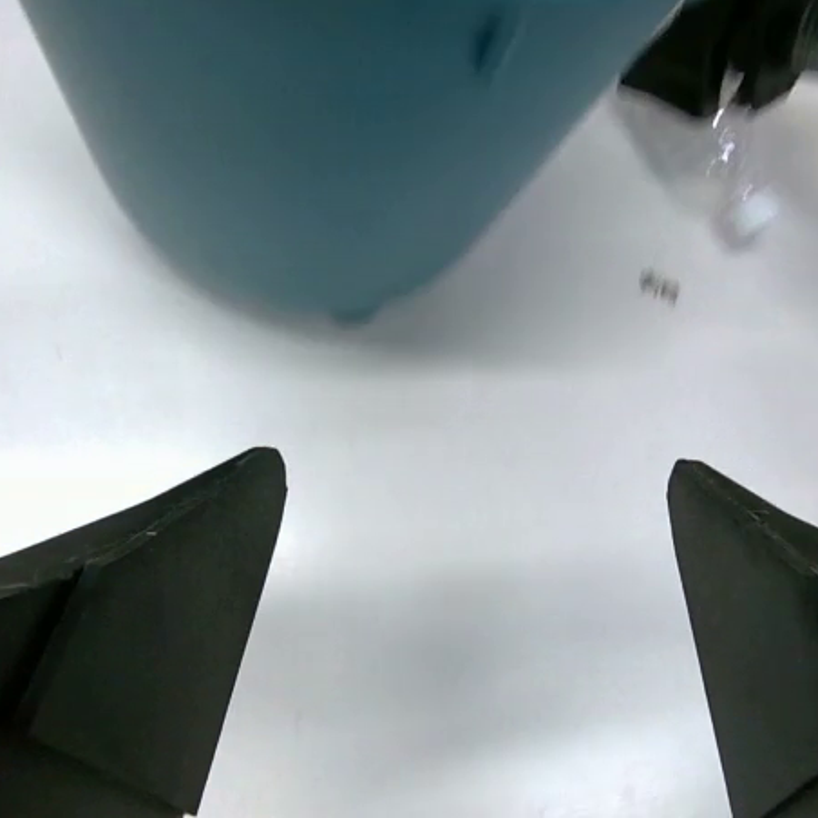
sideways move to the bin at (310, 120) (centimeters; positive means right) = -4.5
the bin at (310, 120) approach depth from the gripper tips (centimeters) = 9.0
